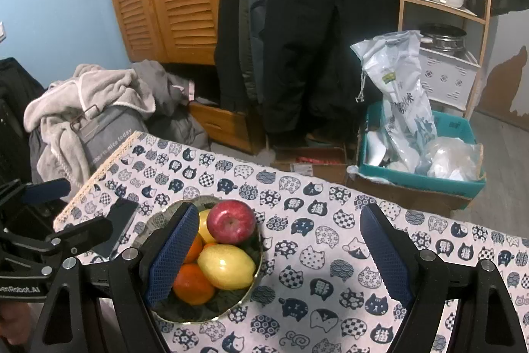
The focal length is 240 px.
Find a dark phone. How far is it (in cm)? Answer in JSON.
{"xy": [118, 230], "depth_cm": 40.0}
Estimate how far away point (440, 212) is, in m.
0.514
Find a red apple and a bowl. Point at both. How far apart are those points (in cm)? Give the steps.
Red apple: pixel (231, 221), depth: about 31.9 cm
Bowl: pixel (198, 314), depth: about 28.6 cm
Difference across the image: about 17.0 cm
Depth difference = 31.9 - 28.6 = 3.3 cm
Total distance = sqrt(difference across the image^2 + depth difference^2) = sqrt(17.0^2 + 3.3^2) = 17.3 cm
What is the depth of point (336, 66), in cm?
59.4
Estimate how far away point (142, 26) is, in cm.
84.8
